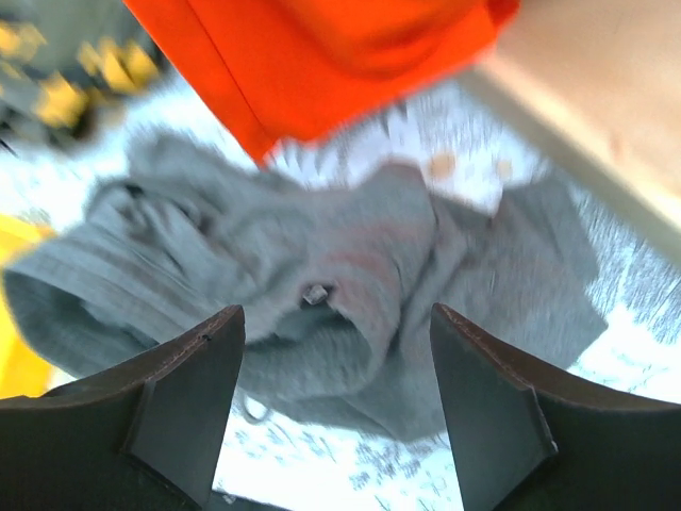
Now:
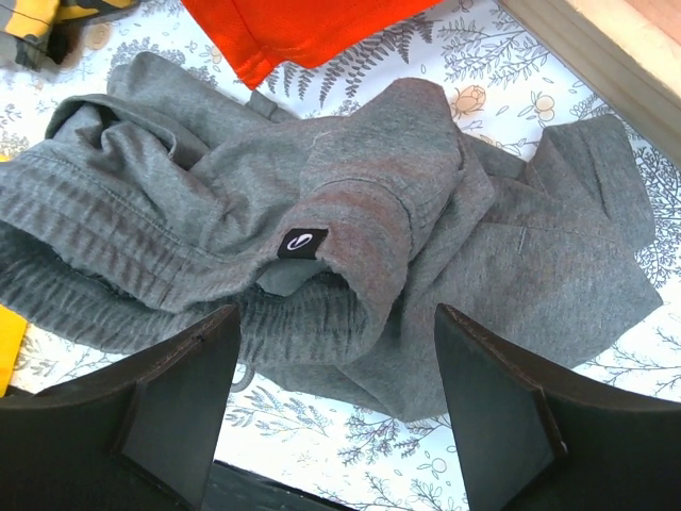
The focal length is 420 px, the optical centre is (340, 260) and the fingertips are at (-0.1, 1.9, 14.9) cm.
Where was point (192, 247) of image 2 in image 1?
[213, 301]
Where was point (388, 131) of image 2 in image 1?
[379, 203]
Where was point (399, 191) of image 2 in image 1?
[390, 250]
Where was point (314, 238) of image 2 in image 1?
[325, 291]
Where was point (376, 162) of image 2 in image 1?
[370, 228]
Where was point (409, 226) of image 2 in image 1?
[399, 277]
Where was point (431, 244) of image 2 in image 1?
[418, 290]
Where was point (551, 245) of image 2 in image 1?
[516, 284]
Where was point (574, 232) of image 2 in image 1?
[533, 272]
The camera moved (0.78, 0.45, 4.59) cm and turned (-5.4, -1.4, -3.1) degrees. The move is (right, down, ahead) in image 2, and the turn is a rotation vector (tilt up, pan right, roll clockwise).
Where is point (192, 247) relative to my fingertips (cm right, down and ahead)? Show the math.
In image 1: (213, 301)
Lens distortion: small
Corrected for the turn = (213, 301) rotated by (5.4, 1.4, 3.1) degrees = (224, 255)
Shift in x = 224 − 192 = 32 px
Pixels from centre = 224 − 340 = -116 px
Depth = (focal length × move right − pixels from centre × move ahead) / shift = (420 × 0.78 − (-116) × 4.59) / 32 = (327.6 − (-532.44)) / 32 = 860.04 / 32 = 26.9 cm
Right of the camera = (x − centre x) × depth / focal length = (192 − 340) × 26.9 / 420 = -9.5 cm
Down from the camera = (y − centre y) × depth / focal length = (247 − 260) × 26.9 / 420 = -0.8 cm
Offset = (right, down, depth) − fingertips = (-9.5, -0.8, 26.9) − (-0.1, 1.9, 14.9) = (-9.4, -2.7, 12.0) cm
Between the fingers? no
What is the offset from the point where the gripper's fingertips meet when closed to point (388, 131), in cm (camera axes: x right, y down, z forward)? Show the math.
In image 1: (379, 203)
Lens distortion: small
Corrected for the turn = (379, 203) rotated by (5.4, 1.4, 3.1) degrees = (394, 164)
Shift in y = 164 − 131 = 33 px
Pixels from centre = 164 − 260 = -96 px
Depth = (focal length × move down − pixels from centre × move ahead) / shift = (420 × 0.45 − (-96) × 4.59) / 33 = (189 − (-440.64)) / 33 = 629.64 / 33 = 19.1 cm
Right of the camera = (x − centre x) × depth / focal length = (388 − 340) × 19.1 / 420 = 2.2 cm
Down from the camera = (y − centre y) × depth / focal length = (131 − 260) × 19.1 / 420 = -5.9 cm
Offset = (right, down, depth) − fingertips = (2.2, -5.9, 19.1) − (-0.1, 1.9, 14.9) = (2.3, -7.8, 4.2) cm
Between the fingers? no
